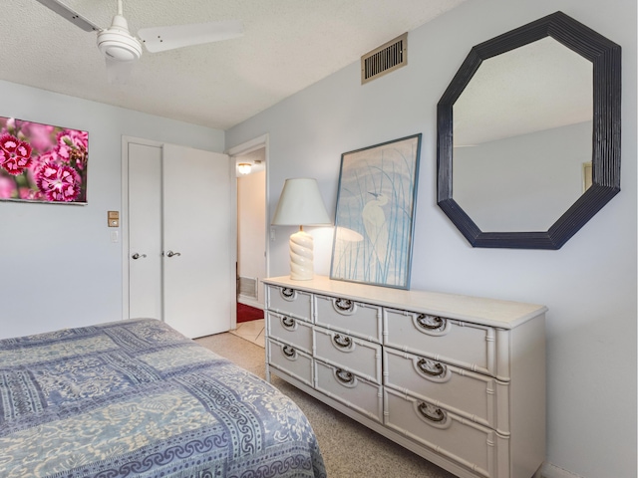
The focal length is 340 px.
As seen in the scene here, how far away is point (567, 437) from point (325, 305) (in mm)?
1256

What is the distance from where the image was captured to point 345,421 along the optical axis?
202 centimetres

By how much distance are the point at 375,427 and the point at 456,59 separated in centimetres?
200

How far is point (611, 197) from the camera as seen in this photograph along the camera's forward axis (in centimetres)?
135

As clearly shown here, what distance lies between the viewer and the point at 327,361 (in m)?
1.98

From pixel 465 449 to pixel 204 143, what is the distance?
3.70 m

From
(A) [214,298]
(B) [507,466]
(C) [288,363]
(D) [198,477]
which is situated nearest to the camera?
(D) [198,477]

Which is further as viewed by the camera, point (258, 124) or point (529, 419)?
point (258, 124)

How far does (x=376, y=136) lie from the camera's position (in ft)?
7.45

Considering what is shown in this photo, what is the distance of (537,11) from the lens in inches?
60.7

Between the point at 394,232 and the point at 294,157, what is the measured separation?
1302 mm

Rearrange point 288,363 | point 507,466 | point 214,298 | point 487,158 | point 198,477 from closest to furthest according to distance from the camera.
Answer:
point 198,477
point 507,466
point 487,158
point 288,363
point 214,298

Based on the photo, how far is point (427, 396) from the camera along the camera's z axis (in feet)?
4.97

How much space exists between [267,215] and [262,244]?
1839 mm

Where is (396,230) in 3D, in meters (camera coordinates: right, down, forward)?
(0.47, -0.05, 2.07)

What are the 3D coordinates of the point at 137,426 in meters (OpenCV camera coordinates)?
(-0.45, 0.46, 0.84)

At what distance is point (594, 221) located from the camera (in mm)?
1399

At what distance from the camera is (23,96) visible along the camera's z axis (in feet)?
9.00

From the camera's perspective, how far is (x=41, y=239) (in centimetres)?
281

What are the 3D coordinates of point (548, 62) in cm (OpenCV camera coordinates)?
(102, -78, 151)

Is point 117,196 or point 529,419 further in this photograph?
point 117,196

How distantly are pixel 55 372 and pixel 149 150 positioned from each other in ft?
9.09

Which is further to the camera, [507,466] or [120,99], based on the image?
[120,99]
